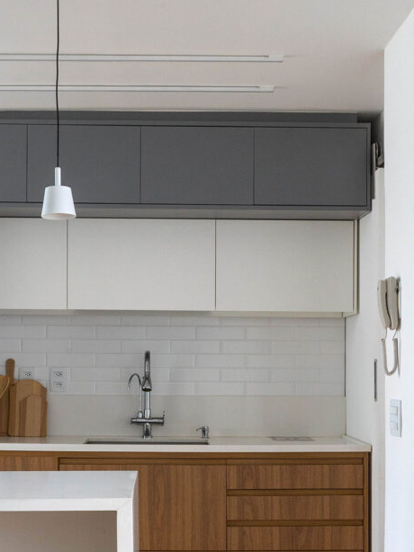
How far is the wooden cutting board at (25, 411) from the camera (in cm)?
500.8
